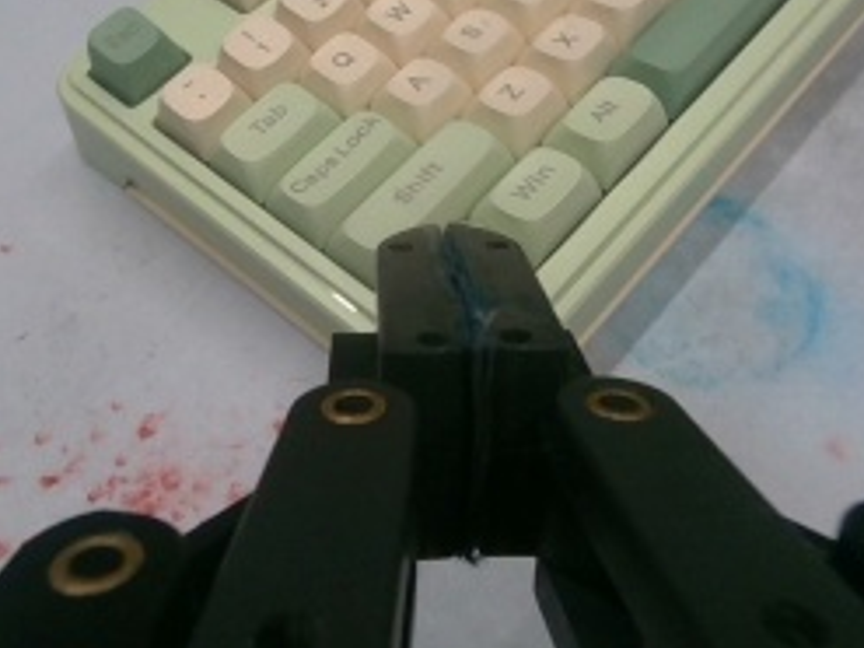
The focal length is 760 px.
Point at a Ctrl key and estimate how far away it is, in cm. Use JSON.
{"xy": [138, 57], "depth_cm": 17.8}
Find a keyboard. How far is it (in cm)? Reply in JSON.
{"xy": [522, 78], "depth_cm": 16.4}
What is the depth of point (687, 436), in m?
0.074
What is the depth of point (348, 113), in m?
0.172
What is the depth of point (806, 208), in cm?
17.1
